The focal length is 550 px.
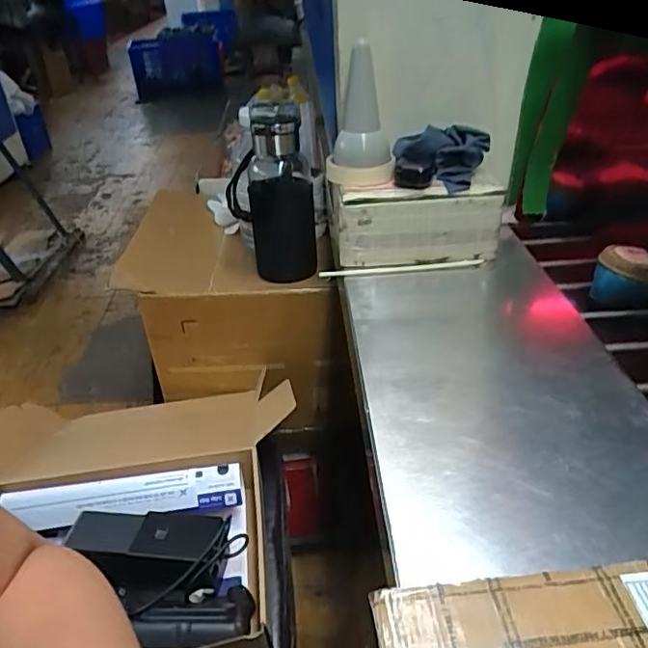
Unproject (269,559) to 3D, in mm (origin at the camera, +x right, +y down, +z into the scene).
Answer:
(-59, 254, 591)

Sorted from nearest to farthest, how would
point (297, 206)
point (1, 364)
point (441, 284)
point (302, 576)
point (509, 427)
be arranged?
point (509, 427)
point (441, 284)
point (297, 206)
point (302, 576)
point (1, 364)

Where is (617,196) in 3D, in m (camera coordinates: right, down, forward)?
(0.443, -0.193, 0.829)

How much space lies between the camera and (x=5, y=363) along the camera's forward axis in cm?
188.9

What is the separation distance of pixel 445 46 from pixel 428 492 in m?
0.561

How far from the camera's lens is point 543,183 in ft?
2.684

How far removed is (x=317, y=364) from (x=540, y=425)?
0.479 metres

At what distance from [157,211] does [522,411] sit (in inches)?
31.78

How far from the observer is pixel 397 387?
0.491 m

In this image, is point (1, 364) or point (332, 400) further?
point (1, 364)

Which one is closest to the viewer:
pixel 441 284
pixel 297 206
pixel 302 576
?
pixel 441 284

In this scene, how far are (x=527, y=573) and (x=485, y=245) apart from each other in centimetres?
41.2

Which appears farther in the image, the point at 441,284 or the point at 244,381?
the point at 244,381

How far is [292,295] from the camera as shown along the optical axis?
80.1cm

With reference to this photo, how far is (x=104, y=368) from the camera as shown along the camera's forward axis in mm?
1946

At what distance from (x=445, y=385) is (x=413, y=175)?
27.3cm

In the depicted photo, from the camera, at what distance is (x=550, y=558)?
0.347m

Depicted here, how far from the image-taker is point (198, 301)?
0.796 metres

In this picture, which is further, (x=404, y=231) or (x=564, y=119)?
(x=564, y=119)

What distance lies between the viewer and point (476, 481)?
1.307 ft

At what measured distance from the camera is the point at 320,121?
120.8cm

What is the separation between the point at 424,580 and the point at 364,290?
40.0 centimetres

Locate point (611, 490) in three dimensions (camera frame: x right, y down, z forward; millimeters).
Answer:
(205, 118, 390)
